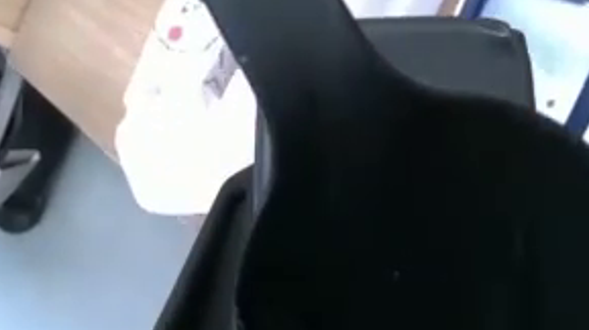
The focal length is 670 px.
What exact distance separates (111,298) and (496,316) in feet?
5.75

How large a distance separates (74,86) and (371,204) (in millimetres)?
650

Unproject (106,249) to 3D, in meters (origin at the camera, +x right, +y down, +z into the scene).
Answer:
(-0.501, 0.229, 1.780)

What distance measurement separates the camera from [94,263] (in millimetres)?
1796

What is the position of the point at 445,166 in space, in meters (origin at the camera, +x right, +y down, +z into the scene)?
(0.014, 0.000, 0.060)

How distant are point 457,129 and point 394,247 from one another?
0.01 meters

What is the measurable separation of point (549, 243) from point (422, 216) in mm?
12

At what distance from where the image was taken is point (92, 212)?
1.87 m

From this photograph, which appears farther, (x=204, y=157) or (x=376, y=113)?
(x=204, y=157)

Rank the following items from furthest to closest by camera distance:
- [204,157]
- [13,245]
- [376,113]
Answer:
[13,245] > [204,157] > [376,113]

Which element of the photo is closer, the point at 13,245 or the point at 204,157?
the point at 204,157

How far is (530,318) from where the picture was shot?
6.0 centimetres

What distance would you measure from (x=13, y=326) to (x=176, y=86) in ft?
5.72

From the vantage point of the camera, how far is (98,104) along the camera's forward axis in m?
0.63

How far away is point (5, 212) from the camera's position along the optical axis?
6.561 feet

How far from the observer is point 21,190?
2.00m

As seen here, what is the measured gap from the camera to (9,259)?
6.850ft

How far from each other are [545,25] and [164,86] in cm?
27.1

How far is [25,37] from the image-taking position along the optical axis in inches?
30.25

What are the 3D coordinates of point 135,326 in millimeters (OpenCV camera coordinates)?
(-391, 401, 1619)

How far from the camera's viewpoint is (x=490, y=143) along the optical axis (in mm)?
60

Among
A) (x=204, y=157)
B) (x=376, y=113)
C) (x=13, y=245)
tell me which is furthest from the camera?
(x=13, y=245)
